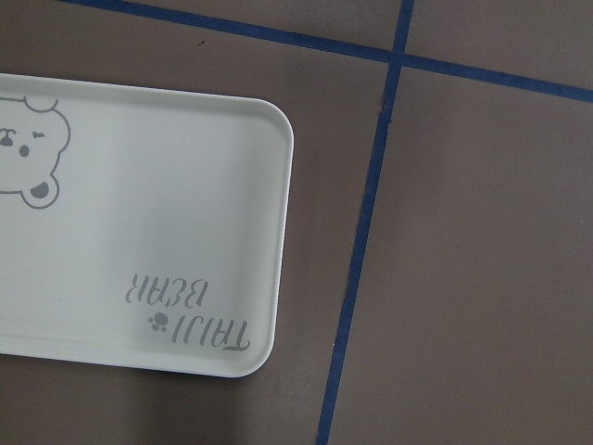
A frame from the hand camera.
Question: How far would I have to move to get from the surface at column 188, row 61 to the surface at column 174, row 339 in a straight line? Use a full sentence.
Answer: In the real scene, the surface at column 188, row 61 and the surface at column 174, row 339 are separated by 228 millimeters, point to point.

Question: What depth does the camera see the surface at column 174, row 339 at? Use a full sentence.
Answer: From where the picture was taken, the surface at column 174, row 339 is about 352 millimeters away.

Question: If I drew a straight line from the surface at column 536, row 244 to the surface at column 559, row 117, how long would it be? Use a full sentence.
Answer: distance from the surface at column 536, row 244 to the surface at column 559, row 117 is roughly 107 millimeters

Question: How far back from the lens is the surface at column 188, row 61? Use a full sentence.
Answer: Measured from the camera, the surface at column 188, row 61 is 349 millimeters away.

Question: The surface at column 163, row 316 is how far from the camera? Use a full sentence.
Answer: From the viewpoint of this photo, the surface at column 163, row 316 is 352 millimeters away.

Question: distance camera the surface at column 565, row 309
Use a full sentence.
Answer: The estimated depth of the surface at column 565, row 309 from the camera is 356 millimeters.

